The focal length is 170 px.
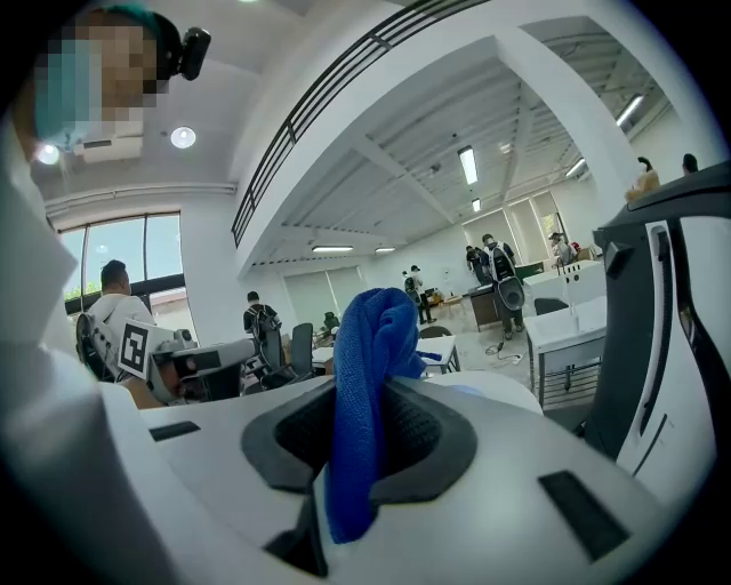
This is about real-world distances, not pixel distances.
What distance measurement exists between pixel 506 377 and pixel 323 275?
537.8cm

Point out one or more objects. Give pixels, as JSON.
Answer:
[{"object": "cloth", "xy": [369, 377]}]

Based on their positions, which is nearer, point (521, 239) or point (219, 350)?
point (219, 350)

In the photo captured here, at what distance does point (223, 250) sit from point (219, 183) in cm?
164.2

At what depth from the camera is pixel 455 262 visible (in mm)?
4662

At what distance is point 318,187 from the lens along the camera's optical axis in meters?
2.110

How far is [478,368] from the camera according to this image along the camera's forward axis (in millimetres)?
1791

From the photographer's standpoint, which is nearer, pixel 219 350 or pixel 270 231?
pixel 219 350

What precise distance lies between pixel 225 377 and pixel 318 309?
512.1 cm

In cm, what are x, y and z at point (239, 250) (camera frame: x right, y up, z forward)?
(-255.5, 79.9, 308.1)

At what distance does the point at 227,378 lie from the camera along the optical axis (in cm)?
17.6

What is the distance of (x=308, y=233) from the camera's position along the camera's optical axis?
10.521 feet

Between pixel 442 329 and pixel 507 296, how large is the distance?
1.159 metres

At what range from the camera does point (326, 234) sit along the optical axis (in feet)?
11.555

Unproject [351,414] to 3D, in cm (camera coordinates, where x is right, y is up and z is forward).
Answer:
(-0.6, -6.0, 7.2)

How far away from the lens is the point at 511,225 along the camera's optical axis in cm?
382.9

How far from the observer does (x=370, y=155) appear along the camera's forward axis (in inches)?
63.23

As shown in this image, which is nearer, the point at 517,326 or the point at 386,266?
the point at 517,326
